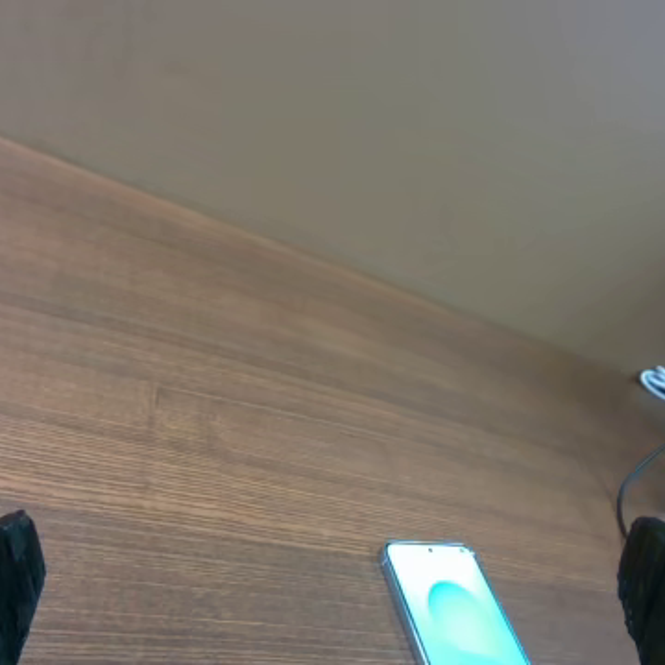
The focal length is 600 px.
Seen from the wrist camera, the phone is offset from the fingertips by 6.5 cm to the right.
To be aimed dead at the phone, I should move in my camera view down.
